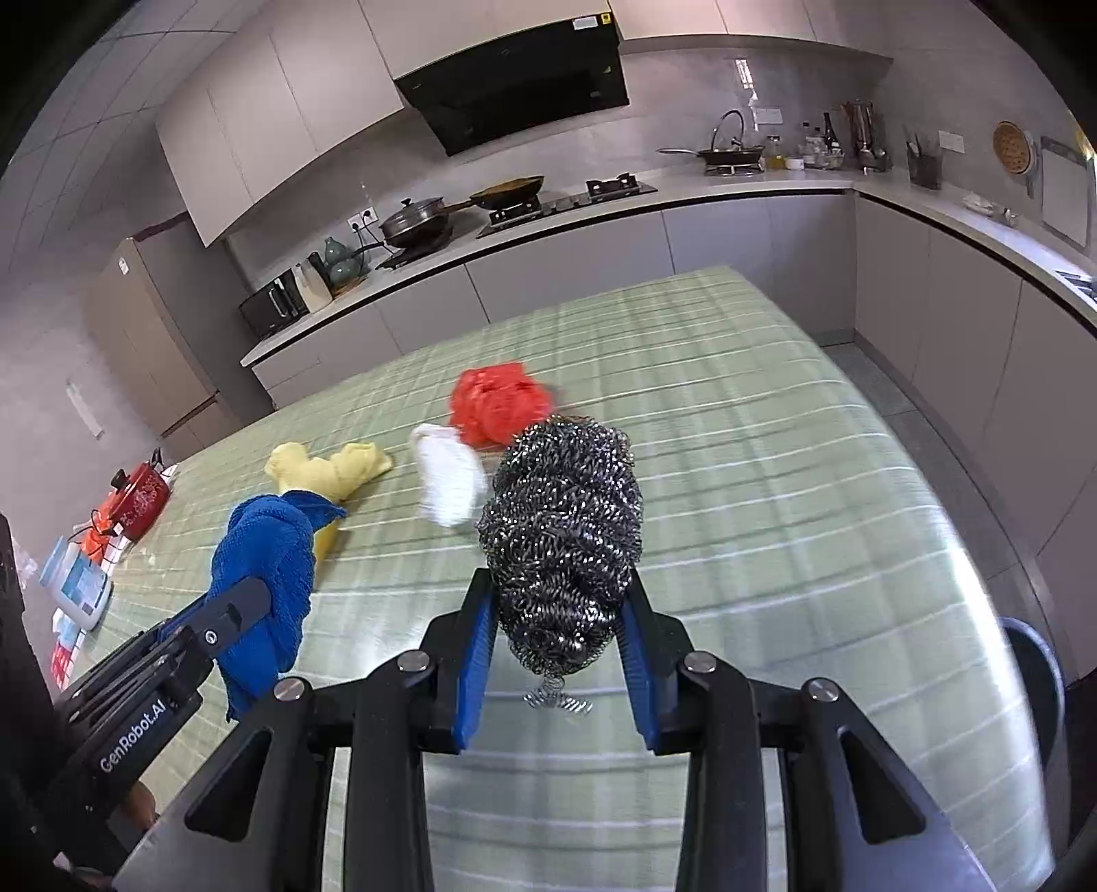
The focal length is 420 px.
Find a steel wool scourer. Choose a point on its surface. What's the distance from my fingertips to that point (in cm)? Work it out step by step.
Where the fingertips would meet: at (554, 588), depth ≈ 12.9 cm
Steel wool scourer: at (566, 529), depth ≈ 10.2 cm
Forward = object depth - fingertip depth = 10.2 - 12.9 = -2.7 cm
Right of the fingertips ≈ 0.3 cm
Down from the fingertips ≈ -2.3 cm
Straight-line distance = √(forward² + right² + down²) = √((-2.7)² + 0.3² + (-2.3)²) = 3.6 cm
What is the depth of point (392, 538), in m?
0.295
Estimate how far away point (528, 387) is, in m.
0.317
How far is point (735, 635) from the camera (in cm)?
17.3
